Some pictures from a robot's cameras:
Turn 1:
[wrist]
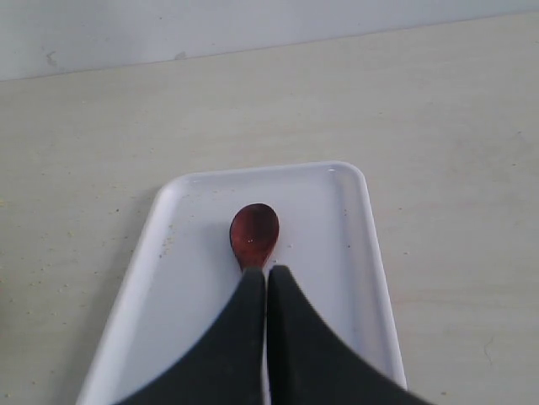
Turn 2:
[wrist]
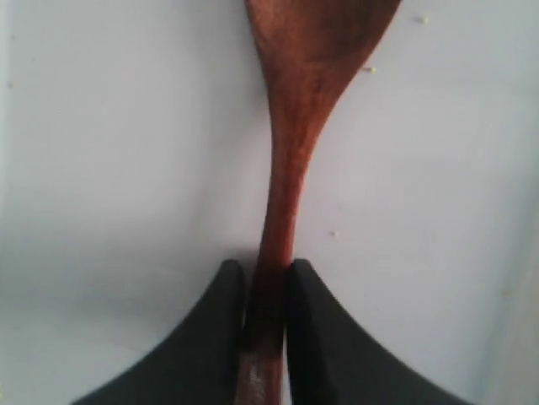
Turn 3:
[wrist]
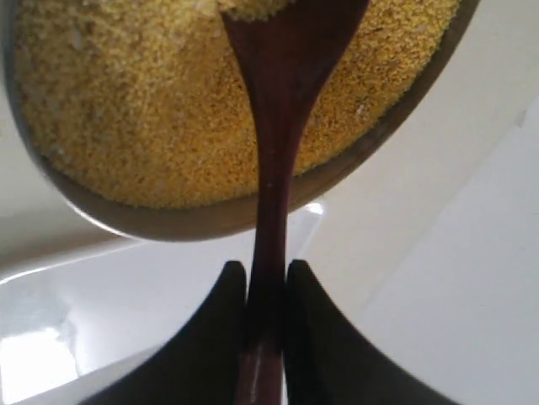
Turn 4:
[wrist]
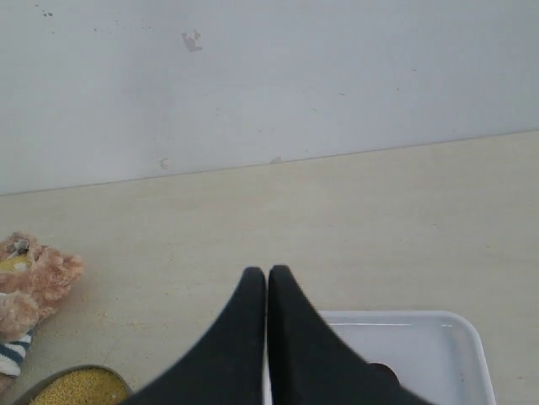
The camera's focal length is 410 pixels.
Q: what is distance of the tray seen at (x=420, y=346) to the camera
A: 39.5 centimeters
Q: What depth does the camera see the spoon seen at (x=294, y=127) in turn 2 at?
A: 10.5 centimeters
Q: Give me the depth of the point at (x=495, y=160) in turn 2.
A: 12.1 centimeters
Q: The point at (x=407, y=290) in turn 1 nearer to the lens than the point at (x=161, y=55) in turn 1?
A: yep
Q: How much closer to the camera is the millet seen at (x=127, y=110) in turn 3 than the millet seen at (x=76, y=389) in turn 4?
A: 27.0 centimeters
